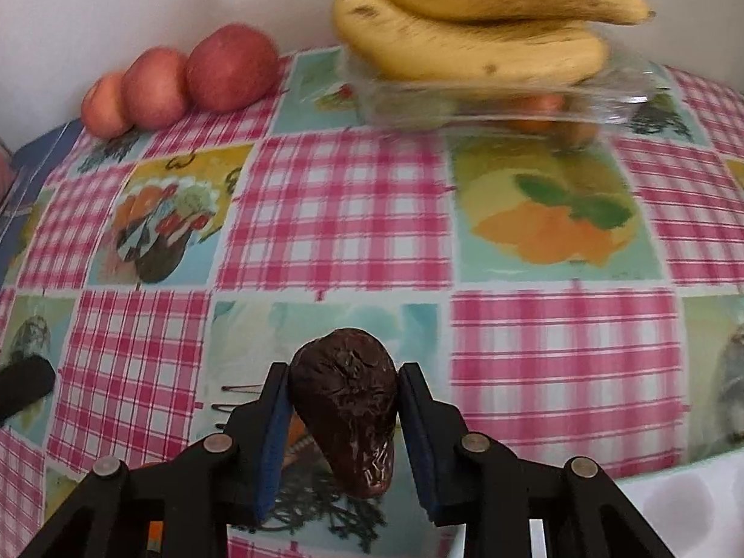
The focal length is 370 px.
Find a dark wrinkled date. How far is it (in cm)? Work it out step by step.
Location: (344, 374)
Endpoints: (297, 413), (396, 413)
Apparent size = 396 − 297 = 99 px
Physical size ≈ 2.9 cm
Depth = focal length × physical size ÷ apparent size = 370 × 2.9 ÷ 99 = 10.8 cm
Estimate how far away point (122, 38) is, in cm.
29.5
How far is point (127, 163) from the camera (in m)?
0.282
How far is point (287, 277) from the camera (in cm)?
18.8
